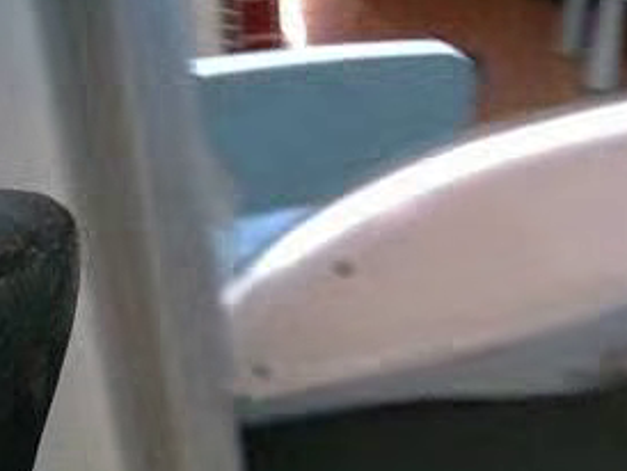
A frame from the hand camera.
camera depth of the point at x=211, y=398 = 32.6 centimeters
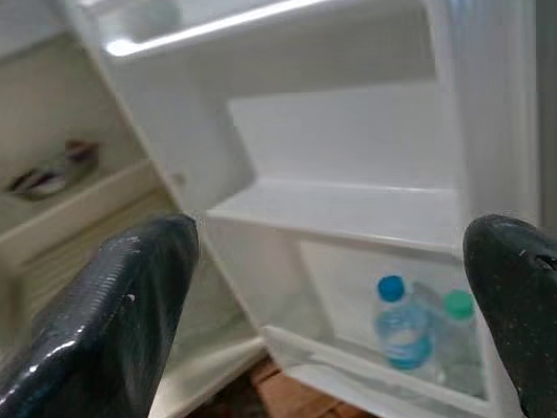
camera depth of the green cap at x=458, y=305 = 41.0 centimeters
